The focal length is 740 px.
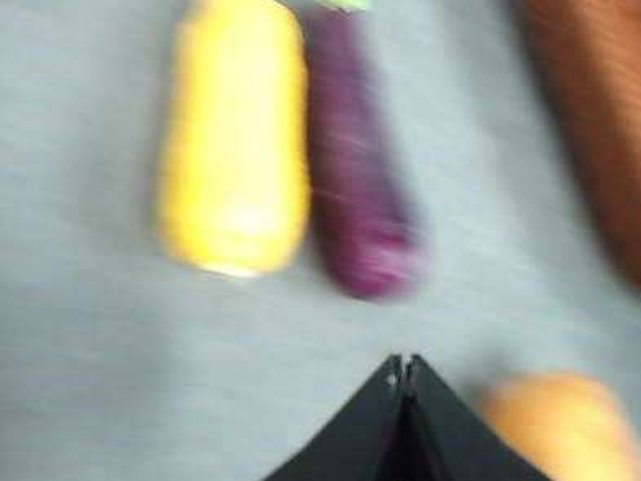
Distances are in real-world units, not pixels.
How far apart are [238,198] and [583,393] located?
14.9 cm

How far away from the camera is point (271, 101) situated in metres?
0.277

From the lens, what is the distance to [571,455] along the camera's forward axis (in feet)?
0.849

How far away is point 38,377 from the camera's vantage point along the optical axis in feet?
0.768

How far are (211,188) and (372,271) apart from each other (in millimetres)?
66

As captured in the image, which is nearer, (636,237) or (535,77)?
(636,237)

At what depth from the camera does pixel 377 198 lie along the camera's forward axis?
0.282 meters

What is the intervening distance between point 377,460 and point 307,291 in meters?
0.200

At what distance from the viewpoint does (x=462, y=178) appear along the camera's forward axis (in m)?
0.366

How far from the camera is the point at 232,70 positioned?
0.920ft

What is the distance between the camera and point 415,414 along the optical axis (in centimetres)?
10.6

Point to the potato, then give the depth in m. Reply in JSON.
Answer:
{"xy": [571, 442], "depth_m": 0.261}

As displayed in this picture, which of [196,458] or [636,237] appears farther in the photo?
[636,237]

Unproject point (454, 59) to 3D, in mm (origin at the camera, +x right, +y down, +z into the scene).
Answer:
(75, -102, 408)

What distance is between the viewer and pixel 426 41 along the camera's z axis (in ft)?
1.325

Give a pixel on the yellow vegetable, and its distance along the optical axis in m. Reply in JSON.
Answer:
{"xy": [232, 131], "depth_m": 0.265}

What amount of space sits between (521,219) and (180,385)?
0.201 m

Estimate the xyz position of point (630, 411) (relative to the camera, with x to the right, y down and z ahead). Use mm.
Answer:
(153, 85, 354)

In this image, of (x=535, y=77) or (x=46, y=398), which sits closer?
(x=46, y=398)
